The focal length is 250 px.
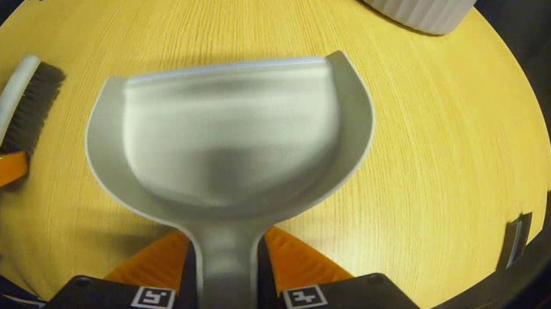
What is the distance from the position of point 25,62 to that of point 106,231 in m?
0.206

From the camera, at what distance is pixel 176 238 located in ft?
0.390

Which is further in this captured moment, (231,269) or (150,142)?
(150,142)

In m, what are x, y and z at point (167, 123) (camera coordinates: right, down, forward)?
(-0.081, -0.025, 0.173)

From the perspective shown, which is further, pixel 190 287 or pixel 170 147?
pixel 170 147

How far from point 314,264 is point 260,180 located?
0.264 ft

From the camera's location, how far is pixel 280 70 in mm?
175

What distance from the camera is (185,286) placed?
0.084m

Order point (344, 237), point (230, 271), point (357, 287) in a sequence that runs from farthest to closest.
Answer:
point (344, 237)
point (230, 271)
point (357, 287)

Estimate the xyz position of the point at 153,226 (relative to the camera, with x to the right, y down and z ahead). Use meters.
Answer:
(-0.084, 0.063, 0.157)

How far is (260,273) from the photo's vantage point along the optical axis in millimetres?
99

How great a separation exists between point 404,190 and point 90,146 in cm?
23.4

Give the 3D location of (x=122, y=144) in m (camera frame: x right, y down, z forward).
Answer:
(-0.116, -0.005, 0.162)

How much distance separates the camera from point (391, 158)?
0.183 m

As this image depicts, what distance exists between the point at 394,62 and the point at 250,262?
0.227 meters

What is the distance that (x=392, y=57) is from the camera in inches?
8.27

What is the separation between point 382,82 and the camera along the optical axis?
0.201m

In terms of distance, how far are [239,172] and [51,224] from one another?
182 mm

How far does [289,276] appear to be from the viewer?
0.320 ft

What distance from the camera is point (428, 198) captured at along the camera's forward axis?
0.577 ft

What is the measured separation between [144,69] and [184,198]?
137 mm

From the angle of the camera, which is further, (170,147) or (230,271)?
(170,147)

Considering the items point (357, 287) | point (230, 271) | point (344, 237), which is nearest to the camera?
point (357, 287)
